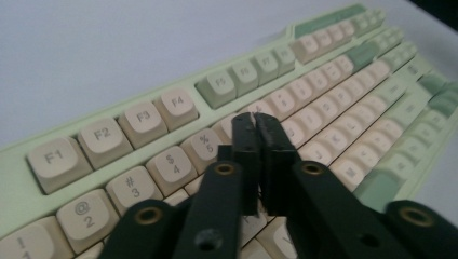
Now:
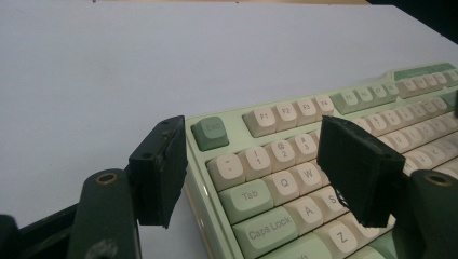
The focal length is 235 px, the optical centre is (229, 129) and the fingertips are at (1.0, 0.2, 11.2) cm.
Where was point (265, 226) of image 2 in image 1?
out of view
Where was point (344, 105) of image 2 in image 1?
[213, 95]
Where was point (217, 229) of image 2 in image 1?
out of view
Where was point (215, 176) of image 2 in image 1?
out of view
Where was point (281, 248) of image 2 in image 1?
out of view
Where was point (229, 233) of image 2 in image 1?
out of view
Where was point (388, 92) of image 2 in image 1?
[280, 61]
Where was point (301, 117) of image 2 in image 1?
[136, 135]
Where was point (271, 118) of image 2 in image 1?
[70, 155]
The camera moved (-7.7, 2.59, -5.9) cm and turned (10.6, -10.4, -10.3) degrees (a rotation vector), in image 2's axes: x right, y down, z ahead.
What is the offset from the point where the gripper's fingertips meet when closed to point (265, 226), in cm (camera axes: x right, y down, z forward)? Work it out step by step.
Same point in image 1: out of view, so can't triangulate
Depth ≈ 11.9 cm
Right of the camera = (x − centre x) × depth ÷ focal length = (265 − 229) × 11.9 ÷ 235 = 1.8 cm
Down from the camera = (y − centre y) × depth ÷ focal length = (226 − 129) × 11.9 ÷ 235 = 4.9 cm
From the fingertips = (right, down, depth) − fingertips = (1.8, 4.9, 11.9) − (1.0, 0.2, 11.2) = (0.8, 4.7, 0.7) cm
If I closed now, would that point be between the fingertips? no
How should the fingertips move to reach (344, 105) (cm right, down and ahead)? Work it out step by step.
Same point in image 1: (213, 95)
Lens distortion: small
Without the rotation = (213, 95) rotated by (-10.6, 10.4, 10.3) degrees = (258, 140)
Parallax in x = 258 − 344 = -86 px
Pixels from centre = 258 − 229 = 29 px
Depth = (focal length × move right − pixels from centre × move ahead) ÷ parallax = (235 × (-7.7) − 29 × (-5.9)) ÷ (-86) = (-1809.5 − (-171.1)) ÷ (-86) = -1638.4 ÷ (-86) = 19.1 cm
Right of the camera = (x − centre x) × depth ÷ focal length = (344 − 229) × 19.1 ÷ 235 = 9.3 cm
Down from the camera = (y − centre y) × depth ÷ focal length = (105 − 129) × 19.1 ÷ 235 = -2.0 cm
From the fingertips = (right, down, depth) − fingertips = (9.3, -2.0, 19.1) − (1.0, 0.2, 11.2) = (8.3, -2.2, 7.9) cm
If I closed now, would that point be between the fingertips? no
